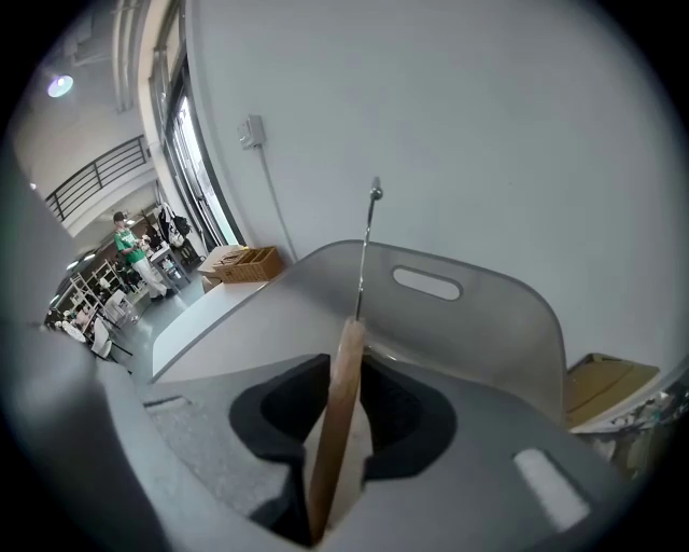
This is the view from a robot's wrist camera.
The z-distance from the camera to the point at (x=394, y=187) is 283 millimeters.
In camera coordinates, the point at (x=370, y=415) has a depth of 77 millimeters.
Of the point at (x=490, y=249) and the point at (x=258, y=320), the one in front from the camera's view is the point at (x=258, y=320).
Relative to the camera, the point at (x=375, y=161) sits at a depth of 270 millimeters.
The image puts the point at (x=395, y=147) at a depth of 235 millimeters.
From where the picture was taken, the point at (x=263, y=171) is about 443 millimeters away.
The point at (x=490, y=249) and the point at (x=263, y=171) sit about 643 millimeters from each other.
